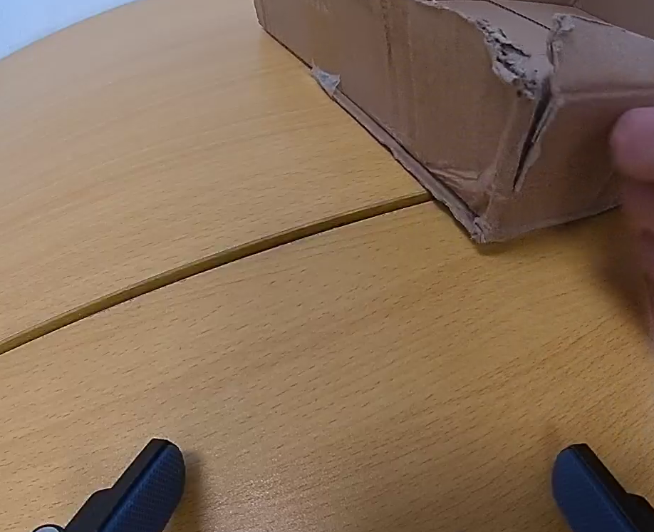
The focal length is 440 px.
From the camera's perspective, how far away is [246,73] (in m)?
0.304

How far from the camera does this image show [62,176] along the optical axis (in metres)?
0.238

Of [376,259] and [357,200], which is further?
[357,200]

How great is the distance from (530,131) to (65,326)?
19.0 cm

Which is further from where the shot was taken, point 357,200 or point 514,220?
point 357,200

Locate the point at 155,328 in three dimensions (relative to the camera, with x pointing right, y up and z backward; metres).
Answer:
(-0.066, -0.022, -0.157)

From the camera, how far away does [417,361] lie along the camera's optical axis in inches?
5.51

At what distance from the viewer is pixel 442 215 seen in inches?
7.35

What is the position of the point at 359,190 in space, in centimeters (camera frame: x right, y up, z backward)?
(1.5, 3.5, -20.0)

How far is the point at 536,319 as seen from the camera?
14.7 cm

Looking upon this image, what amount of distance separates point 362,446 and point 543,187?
108 millimetres

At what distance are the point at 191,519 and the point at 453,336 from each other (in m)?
0.105

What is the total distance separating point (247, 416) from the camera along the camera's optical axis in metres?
0.132

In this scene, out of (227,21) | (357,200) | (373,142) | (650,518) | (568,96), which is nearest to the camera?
(650,518)

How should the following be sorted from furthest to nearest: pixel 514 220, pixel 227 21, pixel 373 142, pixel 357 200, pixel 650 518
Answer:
pixel 227 21 → pixel 373 142 → pixel 357 200 → pixel 514 220 → pixel 650 518

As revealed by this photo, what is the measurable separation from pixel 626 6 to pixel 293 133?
1.577 ft

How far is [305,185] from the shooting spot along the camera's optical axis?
20.5 centimetres

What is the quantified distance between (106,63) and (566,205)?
0.445 m

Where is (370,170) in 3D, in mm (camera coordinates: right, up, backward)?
(21, 47, -211)

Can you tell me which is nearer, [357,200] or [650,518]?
[650,518]

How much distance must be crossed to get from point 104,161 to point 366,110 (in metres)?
0.159

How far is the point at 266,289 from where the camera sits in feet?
0.542

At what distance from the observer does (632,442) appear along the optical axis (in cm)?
11.0
